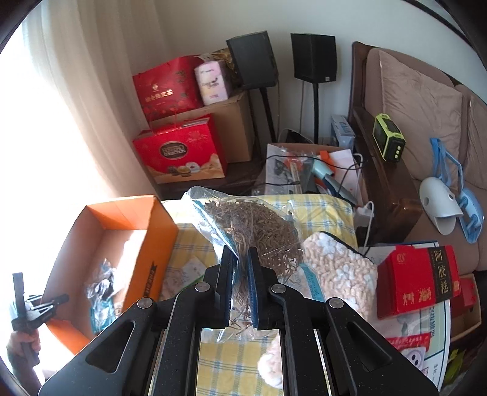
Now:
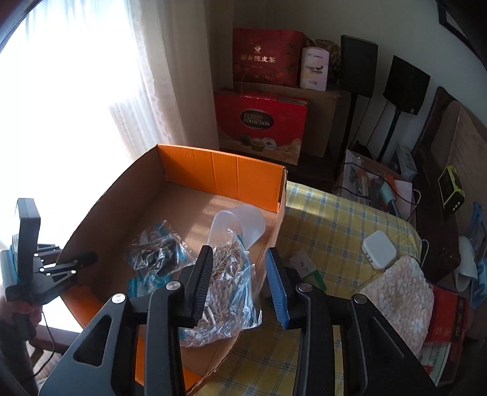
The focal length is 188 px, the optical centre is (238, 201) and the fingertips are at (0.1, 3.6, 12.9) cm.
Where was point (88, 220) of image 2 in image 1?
[55, 271]
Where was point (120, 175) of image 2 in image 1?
[67, 234]
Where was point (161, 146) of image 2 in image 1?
[89, 205]
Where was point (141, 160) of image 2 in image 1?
[78, 220]
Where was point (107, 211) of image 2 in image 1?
[66, 261]
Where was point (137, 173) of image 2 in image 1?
[79, 230]
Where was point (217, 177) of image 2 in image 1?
[128, 217]
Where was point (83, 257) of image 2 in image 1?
[58, 297]
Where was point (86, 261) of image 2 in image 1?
[61, 300]
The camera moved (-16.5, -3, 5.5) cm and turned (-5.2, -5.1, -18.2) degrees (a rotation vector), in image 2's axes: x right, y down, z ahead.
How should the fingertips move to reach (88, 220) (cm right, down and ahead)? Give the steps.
In image 1: (55, 271)
Lens distortion: significant, but it mostly cancels in the depth
Without the rotation = (55, 271) rotated by (5.2, 5.1, 18.2) degrees = (79, 196)
Disparity in y = 196 - 220 = -24 px
Pixels from centre = 196 - 201 = -5 px
Depth = (focal length · move down - pixels from centre · move ahead) / disparity = (188 · (-3) - (-5) · 5.5) / (-24) = (-564 - (-27.5)) / (-24) = -536.5 / (-24) = 22.4 cm
Right of the camera ≈ -23.6 cm
Down from the camera ≈ 2.9 cm
Offset = (right, down, depth) - fingertips = (-23.6, 2.9, 22.4) - (0.1, 3.6, 12.9) = (-23.7, -0.7, 9.5) cm
Would the fingertips close on that exact spot? no
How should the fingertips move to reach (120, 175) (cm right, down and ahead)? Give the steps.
In image 1: (67, 234)
Lens distortion: too large to triangulate
Estimated depth ≈ 26.4 cm
Right of the camera ≈ -19.7 cm
Down from the camera ≈ -4.3 cm
Offset = (right, down, depth) - fingertips = (-19.7, -4.3, 26.4) - (0.1, 3.6, 12.9) = (-19.8, -7.9, 13.5) cm
Would the fingertips close on that exact spot? no
